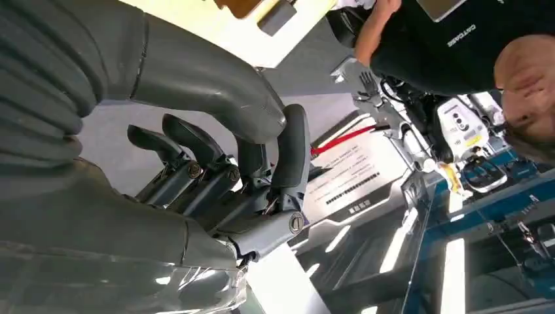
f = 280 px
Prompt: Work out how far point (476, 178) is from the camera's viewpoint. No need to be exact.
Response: 1.94 m.

